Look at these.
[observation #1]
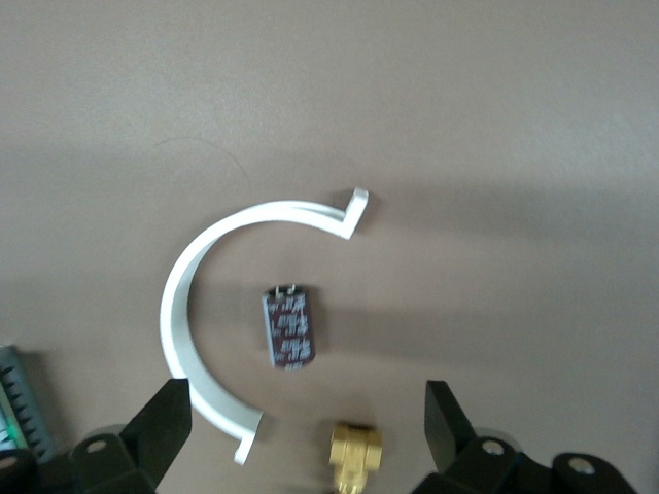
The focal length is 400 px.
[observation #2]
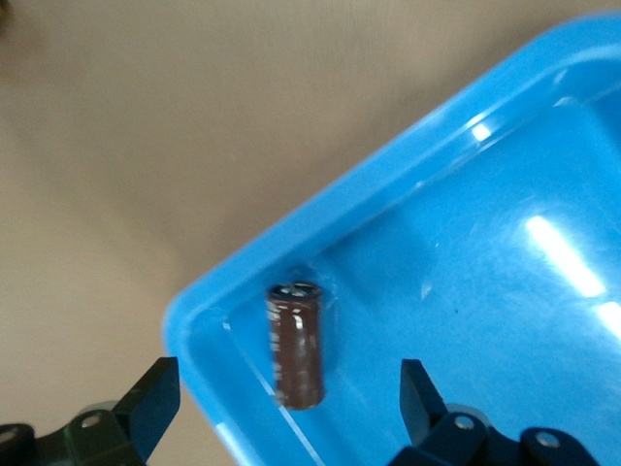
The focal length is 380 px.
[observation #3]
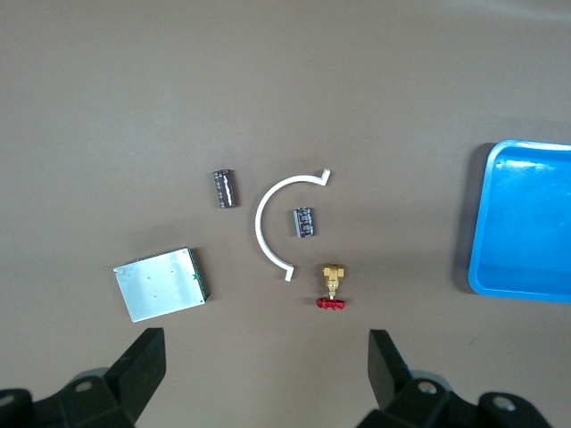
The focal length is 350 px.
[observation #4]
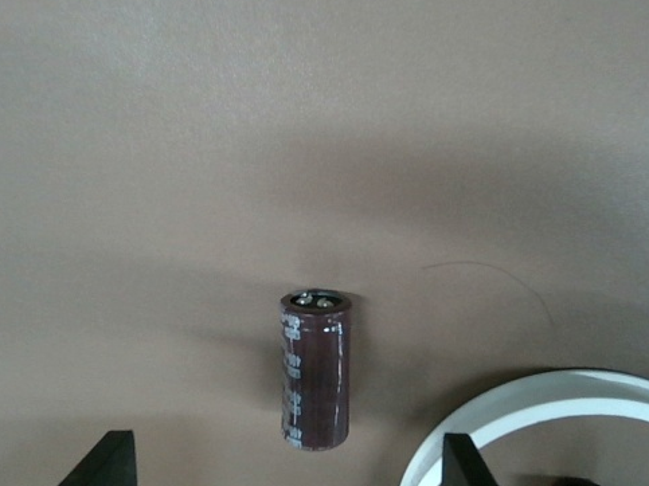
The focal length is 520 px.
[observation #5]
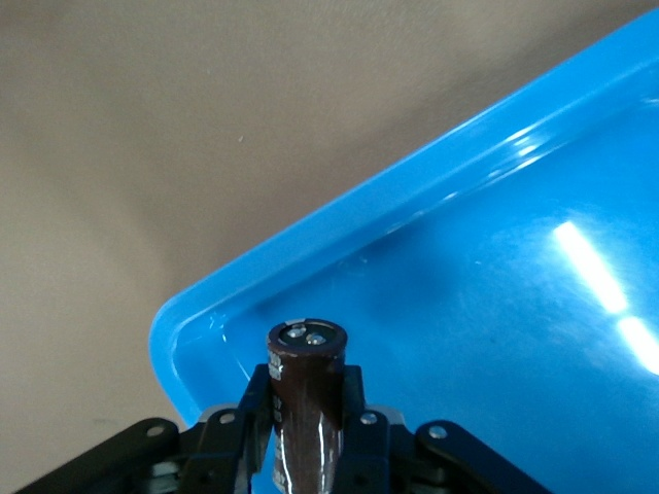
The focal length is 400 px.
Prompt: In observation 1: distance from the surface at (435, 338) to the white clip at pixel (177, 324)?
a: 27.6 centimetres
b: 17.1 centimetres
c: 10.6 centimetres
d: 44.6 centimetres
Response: b

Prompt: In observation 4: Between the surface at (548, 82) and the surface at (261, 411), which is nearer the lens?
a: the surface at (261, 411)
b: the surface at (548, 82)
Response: b

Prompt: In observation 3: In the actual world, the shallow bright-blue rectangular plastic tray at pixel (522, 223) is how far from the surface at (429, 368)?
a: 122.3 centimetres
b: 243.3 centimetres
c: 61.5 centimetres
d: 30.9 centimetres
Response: d

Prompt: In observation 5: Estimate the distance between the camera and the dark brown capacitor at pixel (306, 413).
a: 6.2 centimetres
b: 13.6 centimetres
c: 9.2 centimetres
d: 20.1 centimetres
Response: b

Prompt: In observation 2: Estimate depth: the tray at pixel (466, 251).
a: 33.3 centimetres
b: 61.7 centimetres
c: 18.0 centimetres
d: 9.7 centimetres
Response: c

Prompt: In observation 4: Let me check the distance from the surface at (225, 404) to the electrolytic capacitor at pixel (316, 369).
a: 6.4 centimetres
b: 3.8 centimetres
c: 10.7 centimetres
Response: a

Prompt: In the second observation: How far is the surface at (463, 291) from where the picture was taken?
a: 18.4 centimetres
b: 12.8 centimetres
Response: a

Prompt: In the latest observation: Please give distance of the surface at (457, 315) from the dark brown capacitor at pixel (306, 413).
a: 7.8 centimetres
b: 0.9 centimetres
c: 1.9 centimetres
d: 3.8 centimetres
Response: a

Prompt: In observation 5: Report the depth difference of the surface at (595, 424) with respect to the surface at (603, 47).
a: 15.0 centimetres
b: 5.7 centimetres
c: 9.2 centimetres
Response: b

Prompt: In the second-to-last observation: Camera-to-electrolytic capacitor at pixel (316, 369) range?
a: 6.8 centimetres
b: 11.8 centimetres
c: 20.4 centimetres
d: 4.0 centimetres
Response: c

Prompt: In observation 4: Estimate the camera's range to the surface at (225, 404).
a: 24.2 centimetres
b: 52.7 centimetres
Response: a

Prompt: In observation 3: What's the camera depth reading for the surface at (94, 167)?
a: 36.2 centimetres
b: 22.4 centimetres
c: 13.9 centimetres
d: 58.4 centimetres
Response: d

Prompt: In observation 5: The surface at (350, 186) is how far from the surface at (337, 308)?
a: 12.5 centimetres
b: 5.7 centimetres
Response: b

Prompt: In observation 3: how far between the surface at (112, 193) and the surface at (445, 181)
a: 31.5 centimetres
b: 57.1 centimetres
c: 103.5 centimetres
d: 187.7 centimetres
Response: b

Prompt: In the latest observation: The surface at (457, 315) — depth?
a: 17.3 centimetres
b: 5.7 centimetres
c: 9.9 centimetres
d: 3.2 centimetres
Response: a

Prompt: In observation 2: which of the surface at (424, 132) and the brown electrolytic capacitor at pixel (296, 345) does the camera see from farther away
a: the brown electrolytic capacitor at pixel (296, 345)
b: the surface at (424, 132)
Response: a

